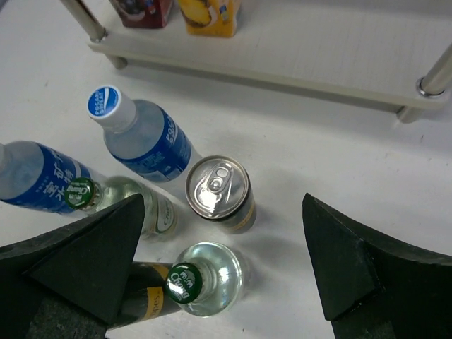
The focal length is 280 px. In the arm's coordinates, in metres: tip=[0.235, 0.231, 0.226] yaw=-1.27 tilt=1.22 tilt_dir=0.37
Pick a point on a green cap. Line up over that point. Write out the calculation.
Green cap: at (184, 279)
Going straight down, the gripper lands at: (261, 238)
Gap right in the picture ≈ -0.040 m
Gap up in the picture ≈ -0.042 m
Picture right, in the arm's axes = (cos(yaw), sin(yaw)) = (cos(-1.27), sin(-1.27)) = (0.296, -0.955)
Picture up, in the arm's axes = (-sin(yaw), cos(yaw)) = (0.955, 0.296)
Move = gap right × picture right + gap up × picture up = -0.040 × (0.296, -0.955) + (-0.042) × (0.955, 0.296) = (-0.052, 0.026) m
New position = tip + move = (0.235, 0.231) + (-0.052, 0.026) = (0.183, 0.257) m
Length of the move = √((-0.052)² + 0.026²) = 0.058 m
Lined up before the move (within 0.02 m)? 0.058 ≥ 0.02, so no
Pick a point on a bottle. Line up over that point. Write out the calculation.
Bottle: at (37, 173)
Going straight down, the gripper lands at: (261, 238)
Gap right in the picture ≈ -0.185 m
Gap up in the picture ≈ 0.045 m
Picture right, in the arm's axes = (cos(yaw), sin(yaw)) = (cos(-1.27), sin(-1.27)) = (0.296, -0.955)
Picture up, in the arm's axes = (-sin(yaw), cos(yaw)) = (0.955, 0.296)
Move = gap right × picture right + gap up × picture up = -0.185 × (0.296, -0.955) + 0.045 × (0.955, 0.296) = (-0.012, 0.190) m
New position = tip + move = (0.235, 0.231) + (-0.012, 0.190) = (0.223, 0.421) m
Length of the move = √((-0.012)² + 0.190²) = 0.190 m
Lined up before the move (within 0.02 m)? 0.190 ≥ 0.02, so no
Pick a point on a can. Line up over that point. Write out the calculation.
Can: at (219, 192)
Going straight down, the gripper lands at: (261, 238)
Gap right in the picture ≈ -0.021 m
Gap up in the picture ≈ 0.025 m
Picture right, in the arm's axes = (cos(yaw), sin(yaw)) = (cos(-1.27), sin(-1.27)) = (0.296, -0.955)
Picture up, in the arm's axes = (-sin(yaw), cos(yaw)) = (0.955, 0.296)
Move = gap right × picture right + gap up × picture up = -0.021 × (0.296, -0.955) + 0.025 × (0.955, 0.296) = (0.018, 0.027) m
New position = tip + move = (0.235, 0.231) + (0.018, 0.027) = (0.253, 0.258) m
Length of the move = √(0.018² + 0.027²) = 0.032 m
Lined up before the move (within 0.02 m)? 0.032 ≥ 0.02, so no
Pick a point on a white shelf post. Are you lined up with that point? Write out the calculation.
White shelf post: at (96, 31)
Going straight down, the gripper lands at: (261, 238)
Gap right in the picture ≈ -0.230 m
Gap up in the picture ≈ 0.296 m
Picture right, in the arm's axes = (cos(yaw), sin(yaw)) = (cos(-1.27), sin(-1.27)) = (0.296, -0.955)
Picture up, in the arm's axes = (-sin(yaw), cos(yaw)) = (0.955, 0.296)
Move = gap right × picture right + gap up × picture up = -0.230 × (0.296, -0.955) + 0.296 × (0.955, 0.296) = (0.215, 0.307) m
New position = tip + move = (0.235, 0.231) + (0.215, 0.307) = (0.450, 0.538) m
Length of the move = √(0.215² + 0.307²) = 0.375 m
Lined up (within 0.02 m)? 0.375 ≥ 0.02, so no
